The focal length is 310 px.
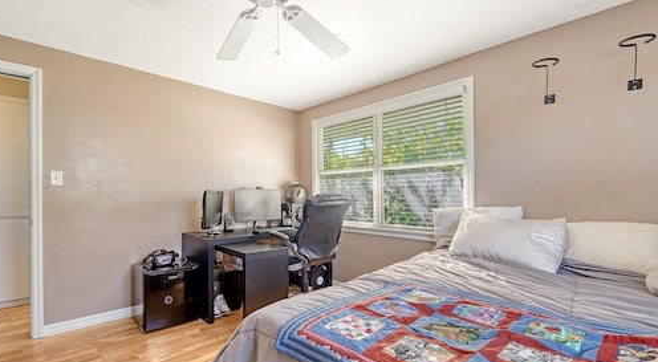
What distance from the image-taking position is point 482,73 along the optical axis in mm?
2513

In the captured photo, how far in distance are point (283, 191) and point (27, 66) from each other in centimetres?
260

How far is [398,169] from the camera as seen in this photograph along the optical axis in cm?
312

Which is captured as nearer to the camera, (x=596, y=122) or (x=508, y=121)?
(x=596, y=122)

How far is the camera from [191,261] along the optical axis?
2800mm

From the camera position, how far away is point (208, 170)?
3.26m

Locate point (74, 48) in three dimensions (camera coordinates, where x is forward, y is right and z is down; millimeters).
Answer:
(2386, -2016, -1047)

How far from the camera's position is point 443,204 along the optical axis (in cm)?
274

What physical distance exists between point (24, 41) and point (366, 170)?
3.10 metres

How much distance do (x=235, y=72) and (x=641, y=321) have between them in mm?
3059

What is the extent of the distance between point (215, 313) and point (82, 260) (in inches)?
46.3

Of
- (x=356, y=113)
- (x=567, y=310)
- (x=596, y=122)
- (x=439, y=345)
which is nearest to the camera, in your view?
(x=439, y=345)

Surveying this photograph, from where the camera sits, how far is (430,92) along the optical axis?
9.26ft

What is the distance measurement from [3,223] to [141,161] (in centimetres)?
154

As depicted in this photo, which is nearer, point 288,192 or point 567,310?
point 567,310

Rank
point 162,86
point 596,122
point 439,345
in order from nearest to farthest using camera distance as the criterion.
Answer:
point 439,345, point 596,122, point 162,86

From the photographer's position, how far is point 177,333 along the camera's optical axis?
7.67 feet

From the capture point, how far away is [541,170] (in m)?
2.20

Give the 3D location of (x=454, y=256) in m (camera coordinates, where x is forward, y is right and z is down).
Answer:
(1.99, 0.81, 0.49)

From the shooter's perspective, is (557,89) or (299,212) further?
(299,212)

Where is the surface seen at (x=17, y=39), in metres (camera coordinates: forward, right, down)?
(2.24, -2.32, -1.06)

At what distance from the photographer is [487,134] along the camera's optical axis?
2.47 metres

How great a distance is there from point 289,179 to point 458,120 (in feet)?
7.23
